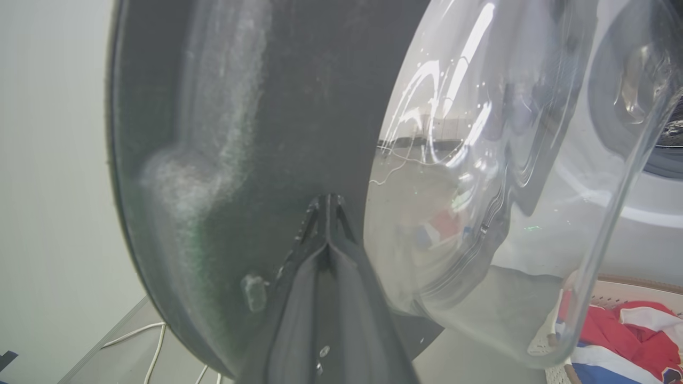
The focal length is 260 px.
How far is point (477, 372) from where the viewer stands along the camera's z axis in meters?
0.494

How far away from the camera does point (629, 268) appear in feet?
1.476

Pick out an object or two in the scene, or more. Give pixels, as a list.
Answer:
- pale wall (48, 159)

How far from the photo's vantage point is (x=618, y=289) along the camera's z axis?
0.422 metres
